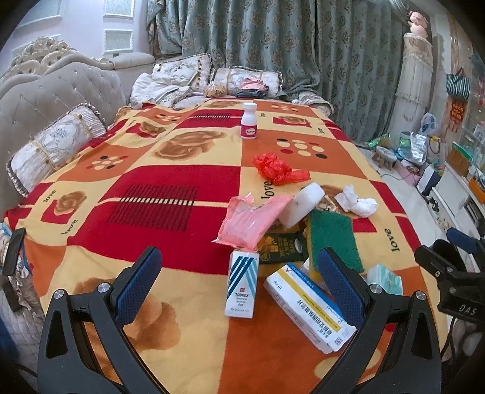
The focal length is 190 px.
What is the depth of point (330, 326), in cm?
14.9
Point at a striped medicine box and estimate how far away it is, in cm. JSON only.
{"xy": [242, 285], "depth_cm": 17.5}
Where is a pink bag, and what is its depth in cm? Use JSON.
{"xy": [253, 221], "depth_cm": 22.2}
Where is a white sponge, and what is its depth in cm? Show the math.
Pixel: (302, 205)
Opposite edges: (293, 197), (308, 213)
Apparent span = √((308 - 293)² + (213 - 197)²) = 22 px
Actual span ≈ 2.9 cm
Distance from the camera = focal length · actual span / apparent span = 190 · 2.9 / 22 = 25.0 cm
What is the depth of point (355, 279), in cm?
7.2
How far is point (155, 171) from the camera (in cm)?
39.6
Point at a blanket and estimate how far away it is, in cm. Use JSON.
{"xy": [145, 170], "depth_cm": 39.9}
